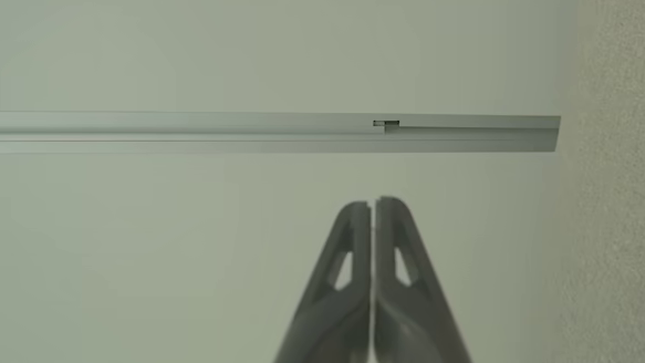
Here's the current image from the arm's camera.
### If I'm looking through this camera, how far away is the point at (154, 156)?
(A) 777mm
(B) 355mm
A

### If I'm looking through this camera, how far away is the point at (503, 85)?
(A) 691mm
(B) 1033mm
A

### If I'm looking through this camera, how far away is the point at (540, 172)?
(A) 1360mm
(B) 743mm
B

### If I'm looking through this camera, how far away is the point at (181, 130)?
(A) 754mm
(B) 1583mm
A

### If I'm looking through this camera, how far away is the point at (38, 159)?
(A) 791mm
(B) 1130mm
A

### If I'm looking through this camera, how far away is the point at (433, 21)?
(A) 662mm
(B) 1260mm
A

